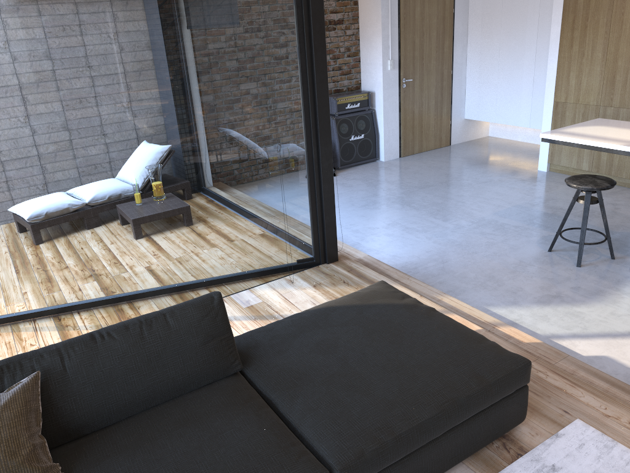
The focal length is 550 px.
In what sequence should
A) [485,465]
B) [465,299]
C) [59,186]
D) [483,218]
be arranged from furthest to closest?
1. [483,218]
2. [465,299]
3. [59,186]
4. [485,465]

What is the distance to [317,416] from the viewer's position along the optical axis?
2031 millimetres

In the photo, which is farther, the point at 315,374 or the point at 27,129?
the point at 27,129

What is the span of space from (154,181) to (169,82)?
0.64 metres

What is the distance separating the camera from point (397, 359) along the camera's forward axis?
2.29 m

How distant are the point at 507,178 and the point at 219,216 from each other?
158 inches

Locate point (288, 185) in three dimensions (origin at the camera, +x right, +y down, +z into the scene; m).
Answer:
(-0.18, -0.42, 3.85)

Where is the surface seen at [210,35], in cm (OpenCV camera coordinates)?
(-64, -129, 336)

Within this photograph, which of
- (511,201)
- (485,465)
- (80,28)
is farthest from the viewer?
(511,201)

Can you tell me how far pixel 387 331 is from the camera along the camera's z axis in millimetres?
2491

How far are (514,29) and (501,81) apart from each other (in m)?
0.68

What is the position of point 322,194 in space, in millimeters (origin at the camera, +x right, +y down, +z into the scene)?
(55, -356, 3893)

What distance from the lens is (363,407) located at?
2043 mm

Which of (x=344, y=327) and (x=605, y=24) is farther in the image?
(x=605, y=24)

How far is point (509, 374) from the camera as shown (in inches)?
87.4

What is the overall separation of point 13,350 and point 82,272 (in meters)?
0.63

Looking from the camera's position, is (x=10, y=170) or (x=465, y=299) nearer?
(x=10, y=170)

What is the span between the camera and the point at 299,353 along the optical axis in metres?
2.40

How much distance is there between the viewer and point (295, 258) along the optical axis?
13.3 ft

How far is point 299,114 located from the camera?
12.1 feet

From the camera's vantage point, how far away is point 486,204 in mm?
5652

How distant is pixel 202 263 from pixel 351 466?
232 cm

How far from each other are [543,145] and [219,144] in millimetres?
4467
